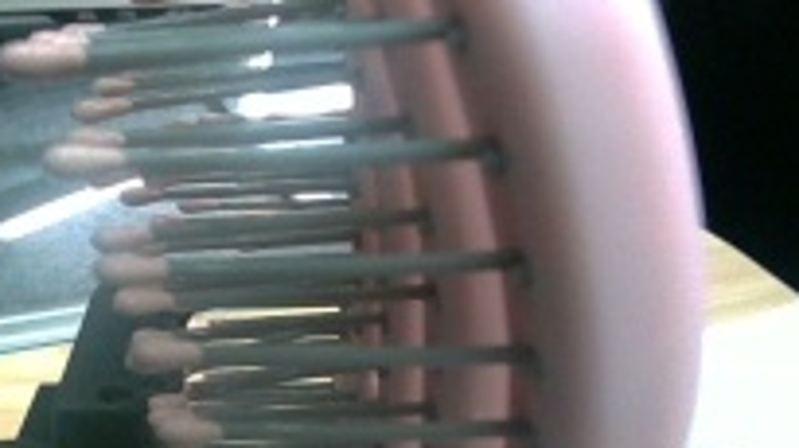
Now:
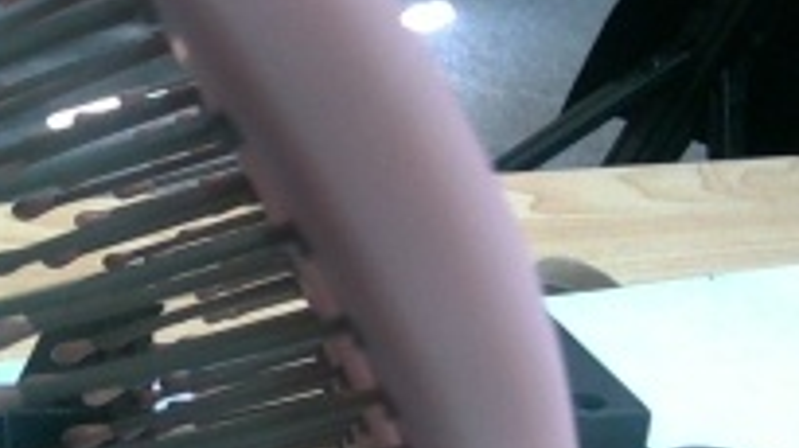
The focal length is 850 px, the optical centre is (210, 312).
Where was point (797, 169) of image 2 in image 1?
hidden
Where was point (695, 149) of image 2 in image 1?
hidden
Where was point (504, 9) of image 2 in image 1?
hidden
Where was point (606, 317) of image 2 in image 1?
hidden
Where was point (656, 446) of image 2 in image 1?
out of view
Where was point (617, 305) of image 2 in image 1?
hidden
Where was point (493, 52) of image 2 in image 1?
hidden
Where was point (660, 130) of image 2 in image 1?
hidden
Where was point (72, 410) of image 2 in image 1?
on the gripper
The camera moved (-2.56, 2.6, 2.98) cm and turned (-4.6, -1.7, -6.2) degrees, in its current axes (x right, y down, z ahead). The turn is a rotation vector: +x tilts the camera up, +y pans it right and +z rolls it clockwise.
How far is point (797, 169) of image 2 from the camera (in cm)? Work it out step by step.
In image 1: hidden, so can't triangulate
Depth ≈ 48.3 cm
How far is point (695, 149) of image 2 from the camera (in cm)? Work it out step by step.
In image 1: hidden, so can't triangulate
Depth ≈ 133.0 cm
